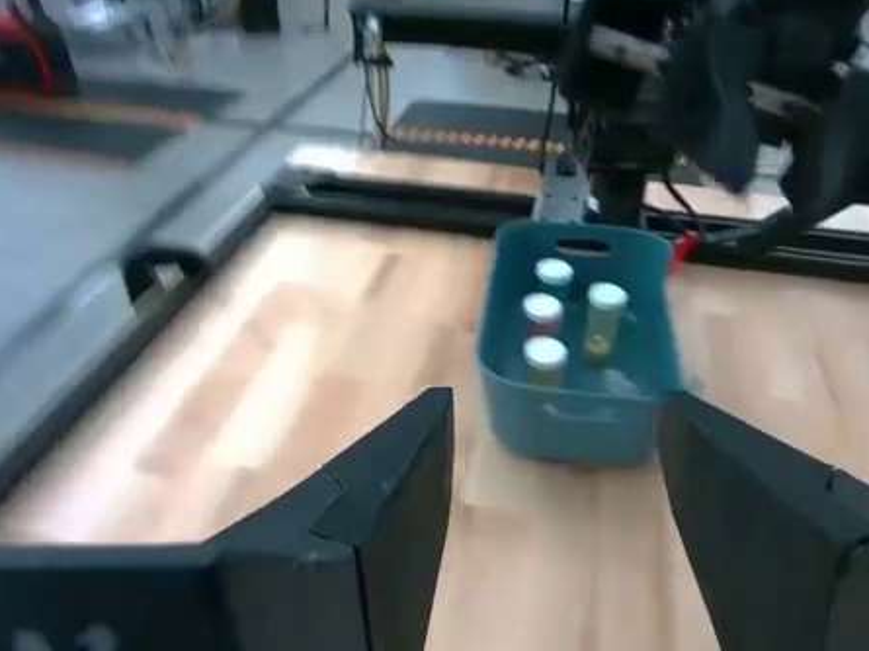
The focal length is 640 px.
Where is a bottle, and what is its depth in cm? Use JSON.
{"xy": [606, 296], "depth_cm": 49.9}
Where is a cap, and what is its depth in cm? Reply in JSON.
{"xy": [545, 354], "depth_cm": 43.2}
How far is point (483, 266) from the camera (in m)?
0.637
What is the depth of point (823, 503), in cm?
6.6
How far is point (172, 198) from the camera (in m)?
2.454
